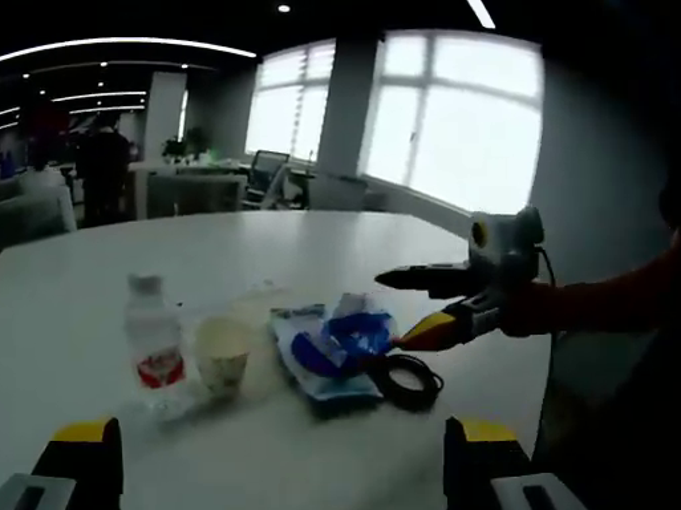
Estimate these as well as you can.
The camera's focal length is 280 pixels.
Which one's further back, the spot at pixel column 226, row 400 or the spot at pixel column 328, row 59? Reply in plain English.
My answer is the spot at pixel column 328, row 59.
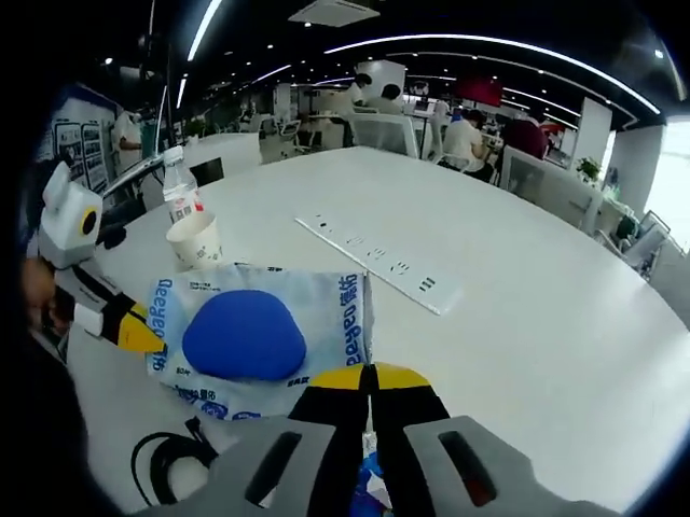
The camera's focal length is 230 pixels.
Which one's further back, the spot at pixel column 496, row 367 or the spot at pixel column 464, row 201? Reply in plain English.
My answer is the spot at pixel column 464, row 201.
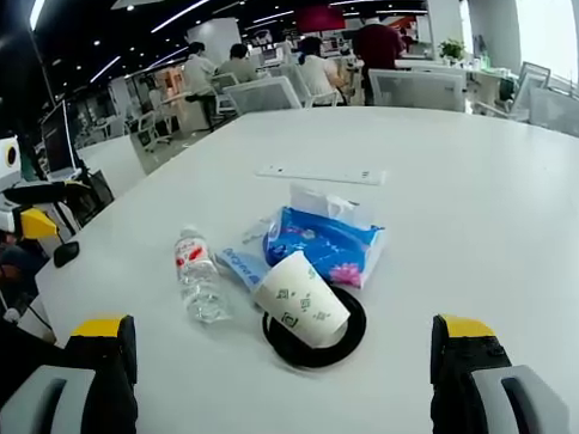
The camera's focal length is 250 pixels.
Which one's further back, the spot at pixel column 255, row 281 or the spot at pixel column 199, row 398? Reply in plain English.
My answer is the spot at pixel column 255, row 281.
